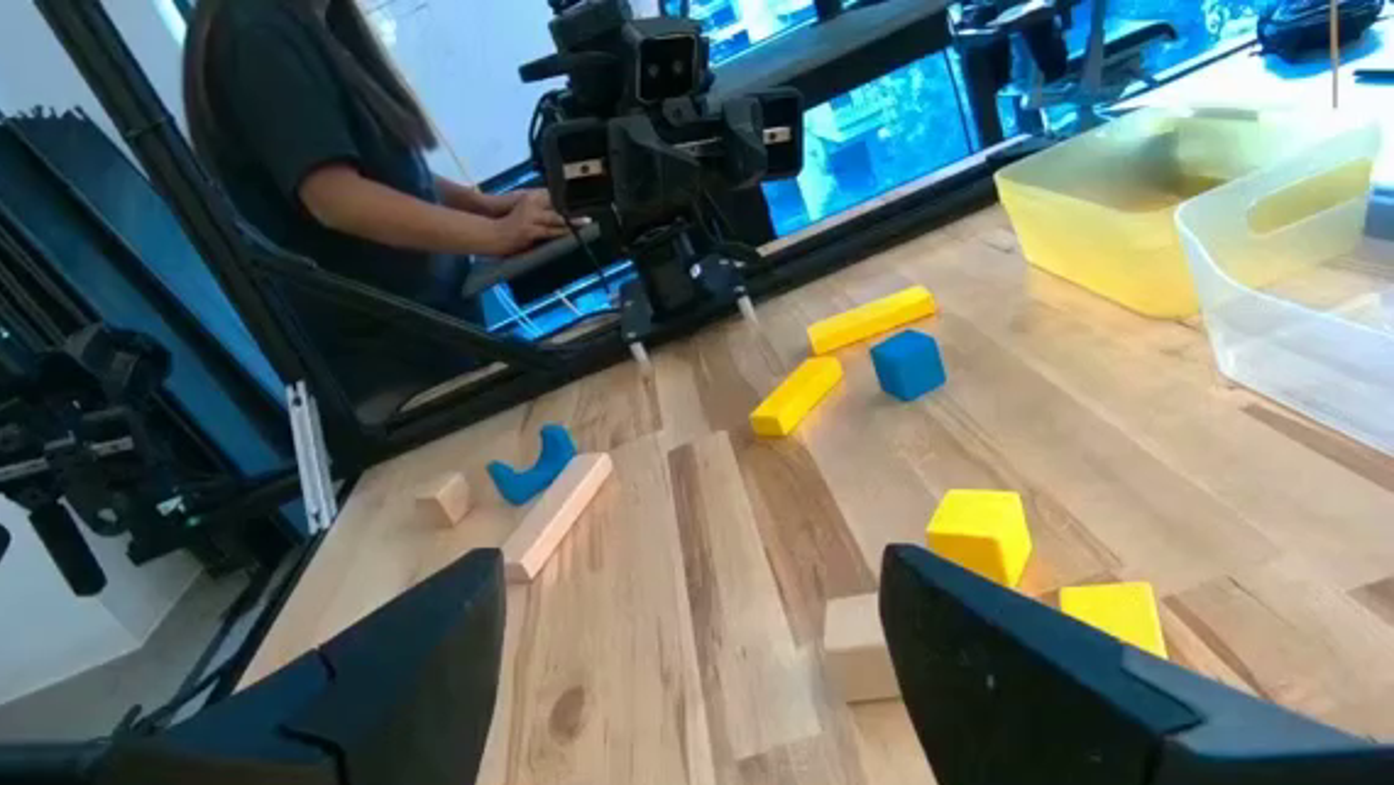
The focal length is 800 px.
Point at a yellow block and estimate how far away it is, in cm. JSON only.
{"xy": [901, 306], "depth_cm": 57.6}
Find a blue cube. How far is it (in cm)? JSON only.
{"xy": [908, 363], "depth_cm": 47.5}
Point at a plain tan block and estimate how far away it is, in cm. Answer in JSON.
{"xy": [859, 663], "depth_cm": 29.5}
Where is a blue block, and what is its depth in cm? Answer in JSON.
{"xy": [522, 485], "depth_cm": 58.1}
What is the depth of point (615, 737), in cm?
34.2
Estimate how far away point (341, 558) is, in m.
0.636
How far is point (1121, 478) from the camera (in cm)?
35.3
